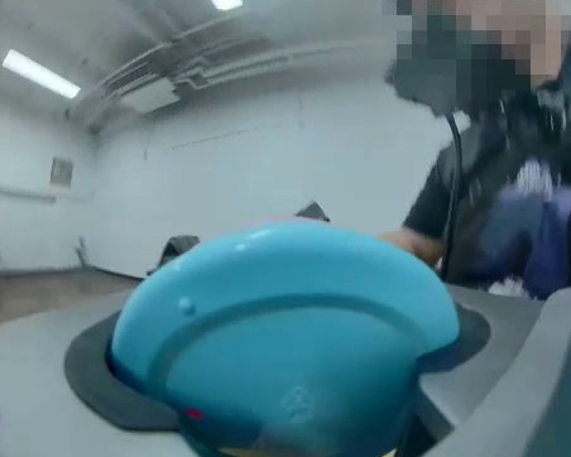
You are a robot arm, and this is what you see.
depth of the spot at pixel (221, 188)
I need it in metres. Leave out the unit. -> 2.74
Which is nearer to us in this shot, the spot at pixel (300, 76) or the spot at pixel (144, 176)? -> spot at pixel (300, 76)
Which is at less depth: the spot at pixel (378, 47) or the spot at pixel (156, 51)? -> spot at pixel (156, 51)
